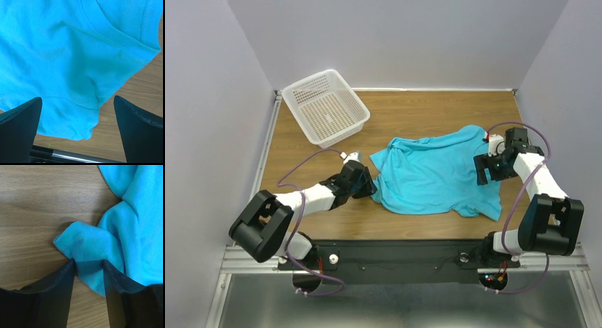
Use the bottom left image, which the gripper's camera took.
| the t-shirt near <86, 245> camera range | 131 mm |
